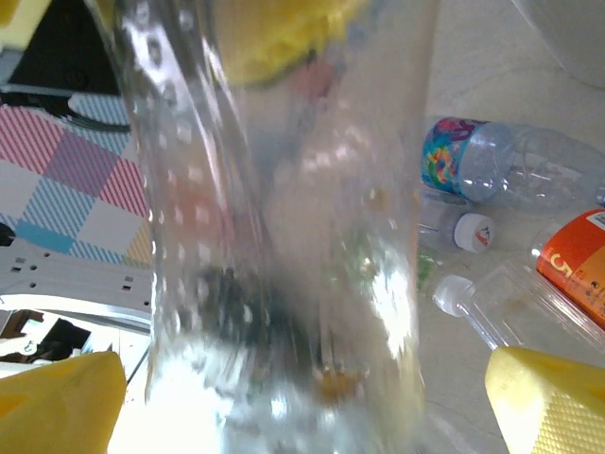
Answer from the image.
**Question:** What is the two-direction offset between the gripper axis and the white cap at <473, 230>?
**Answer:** right: 14.3 cm; down: 6.5 cm

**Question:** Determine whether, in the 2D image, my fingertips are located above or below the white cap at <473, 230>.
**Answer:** below

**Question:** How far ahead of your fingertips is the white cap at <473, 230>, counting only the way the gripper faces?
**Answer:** ~20.9 cm

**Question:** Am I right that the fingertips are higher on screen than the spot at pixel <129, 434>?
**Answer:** yes

